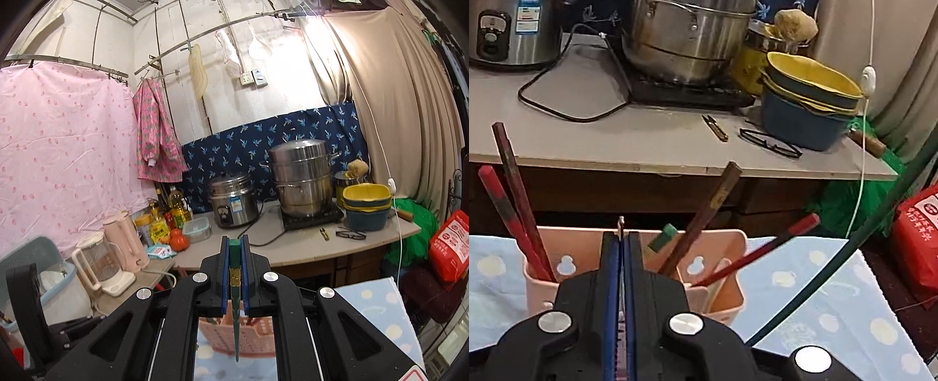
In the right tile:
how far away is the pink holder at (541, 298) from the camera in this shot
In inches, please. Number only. 10.7
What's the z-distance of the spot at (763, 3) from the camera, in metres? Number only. 1.049
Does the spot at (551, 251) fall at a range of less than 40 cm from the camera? yes
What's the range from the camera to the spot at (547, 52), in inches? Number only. 31.2
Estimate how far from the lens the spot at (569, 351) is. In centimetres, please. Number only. 7.3
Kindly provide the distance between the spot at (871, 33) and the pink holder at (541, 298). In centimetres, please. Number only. 116.8
